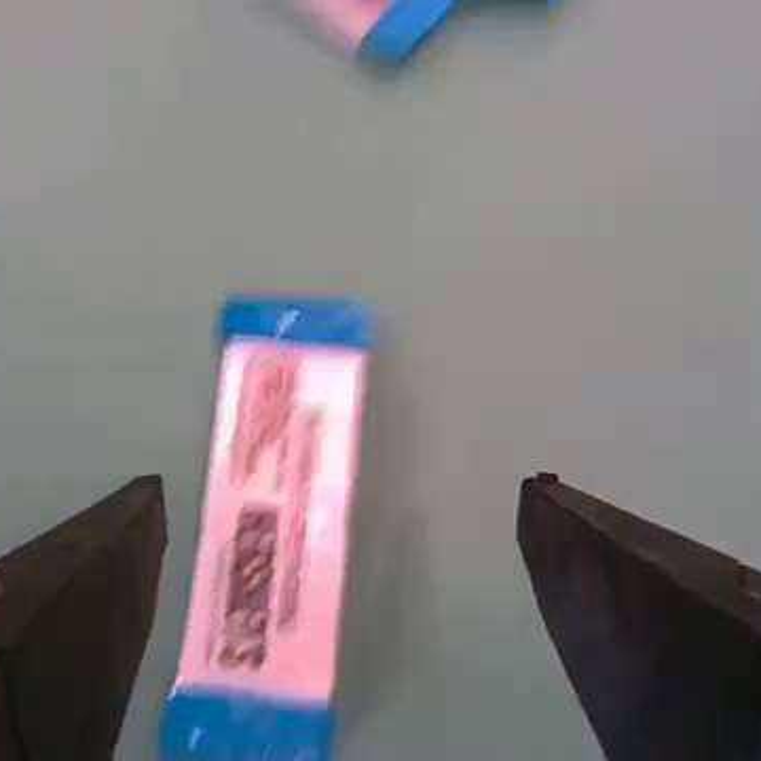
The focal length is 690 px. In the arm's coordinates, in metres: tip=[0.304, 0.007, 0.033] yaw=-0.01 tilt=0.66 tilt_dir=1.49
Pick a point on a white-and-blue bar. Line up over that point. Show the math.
White-and-blue bar: pixel (273, 518)
Going straight down, the gripper lands at: (324, 528)
Offset right in the image: about -0.011 m
Offset up in the image: about 0.002 m
Image right, in the arm's axes = (cos(yaw), sin(yaw)) = (cos(-0.01), sin(-0.01)) = (1.000, -0.010)
Image up, in the arm's axes = (-sin(yaw), cos(yaw)) = (0.010, 1.000)
Move = offset right * image right + offset up * image up = -0.011 * (1.000, -0.010) + 0.002 * (0.010, 1.000) = (-0.011, 0.002) m
New position = tip + move = (0.304, 0.007) + (-0.011, 0.002) = (0.293, 0.009) m
Distance to move = sqrt((-0.011)^2 + 0.002^2) = 0.011 m
Lined up already (within 0.02 m)? 0.011 < 0.02, so yes
